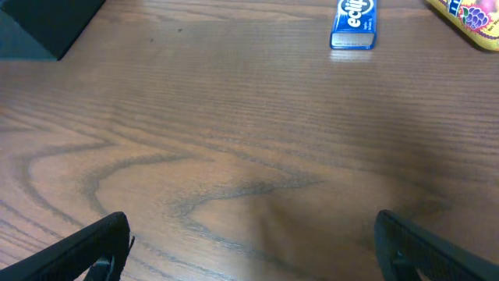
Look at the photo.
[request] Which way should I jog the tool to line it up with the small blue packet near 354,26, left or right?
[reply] right
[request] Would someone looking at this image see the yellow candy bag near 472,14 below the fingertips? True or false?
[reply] False.
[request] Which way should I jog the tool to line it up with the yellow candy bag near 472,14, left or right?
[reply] right
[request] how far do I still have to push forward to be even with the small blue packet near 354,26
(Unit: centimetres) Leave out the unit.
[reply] 17.4
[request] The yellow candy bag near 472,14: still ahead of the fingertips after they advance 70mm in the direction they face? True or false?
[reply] True.
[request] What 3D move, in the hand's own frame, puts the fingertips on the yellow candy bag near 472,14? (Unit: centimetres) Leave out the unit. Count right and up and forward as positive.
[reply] (17.9, 7.9, 15.4)
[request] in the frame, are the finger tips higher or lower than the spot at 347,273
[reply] Higher.
